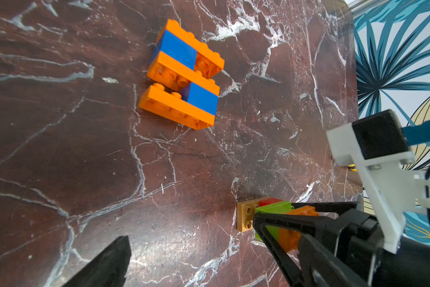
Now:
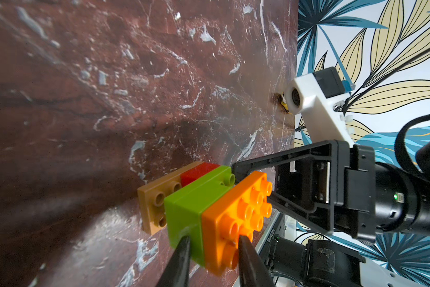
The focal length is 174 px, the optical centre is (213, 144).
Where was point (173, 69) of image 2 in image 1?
[255, 139]
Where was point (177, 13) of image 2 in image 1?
[258, 111]
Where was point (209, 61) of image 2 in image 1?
[275, 132]
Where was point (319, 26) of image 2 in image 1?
[381, 90]
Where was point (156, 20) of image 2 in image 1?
[248, 117]
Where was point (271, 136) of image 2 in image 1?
[330, 190]
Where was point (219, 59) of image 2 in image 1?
[281, 130]
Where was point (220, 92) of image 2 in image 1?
[281, 151]
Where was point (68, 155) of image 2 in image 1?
[211, 179]
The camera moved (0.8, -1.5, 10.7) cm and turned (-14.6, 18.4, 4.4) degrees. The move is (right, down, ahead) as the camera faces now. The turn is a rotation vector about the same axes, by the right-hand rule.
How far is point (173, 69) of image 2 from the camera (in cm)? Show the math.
In image 1: (255, 139)
Lens distortion: small, but non-square pixels can throw off triangulation
Estimated depth ≈ 14.0 cm
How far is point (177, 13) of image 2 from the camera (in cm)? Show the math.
In image 1: (258, 111)
Lens distortion: small, but non-square pixels can throw off triangulation
Estimated depth ≈ 14.0 cm
